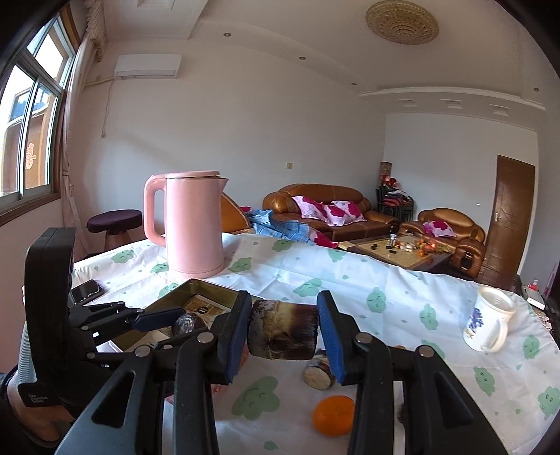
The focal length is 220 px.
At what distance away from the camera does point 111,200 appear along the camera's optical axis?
1797mm

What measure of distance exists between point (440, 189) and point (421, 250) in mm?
2520

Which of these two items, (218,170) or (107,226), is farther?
(218,170)

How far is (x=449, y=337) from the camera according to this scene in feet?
0.904

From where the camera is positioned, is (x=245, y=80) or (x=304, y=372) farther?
(x=245, y=80)

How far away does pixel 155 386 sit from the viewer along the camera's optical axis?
5.2 centimetres

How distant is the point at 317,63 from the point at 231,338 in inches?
145.54

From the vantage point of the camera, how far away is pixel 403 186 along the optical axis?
3873 mm

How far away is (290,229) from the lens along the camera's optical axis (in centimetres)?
168.0

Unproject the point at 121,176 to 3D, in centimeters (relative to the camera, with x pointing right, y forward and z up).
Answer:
(-176.9, 180.0, 71.1)

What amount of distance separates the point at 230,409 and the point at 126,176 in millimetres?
2517

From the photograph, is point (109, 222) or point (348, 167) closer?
point (109, 222)

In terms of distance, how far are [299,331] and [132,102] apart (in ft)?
9.023

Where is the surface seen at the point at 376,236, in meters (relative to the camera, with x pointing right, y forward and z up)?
(1.342, 2.886, 0.068)

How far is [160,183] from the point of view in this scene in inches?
15.95

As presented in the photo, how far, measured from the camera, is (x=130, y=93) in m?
1.514

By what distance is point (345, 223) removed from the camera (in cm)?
278.5

